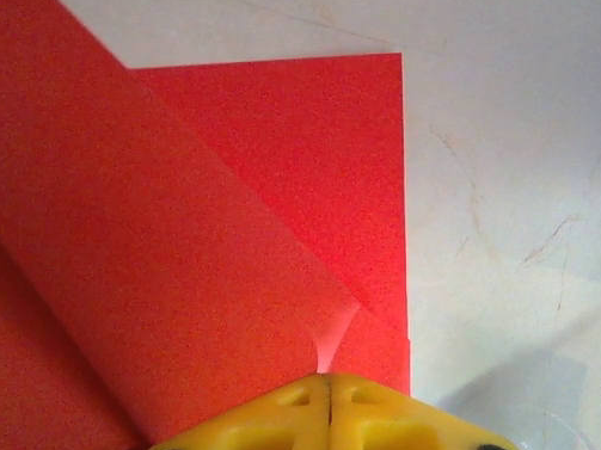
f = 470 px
From where the picture was taken, pixel (317, 219) is about 9 centimeters away.
Ranking pixel (503, 355) and pixel (296, 313) by depth, the farther comes out as pixel (503, 355).
Taking depth into account, pixel (572, 334) and pixel (503, 355) are 7 centimeters apart.
In terms of distance to the camera, between pixel (572, 334) and pixel (259, 167) the larger belongs to pixel (572, 334).
Looking through the camera, pixel (274, 347) is about 8 centimeters away.
Going straight from pixel (183, 232) to pixel (296, 313) covers 3 centimeters.
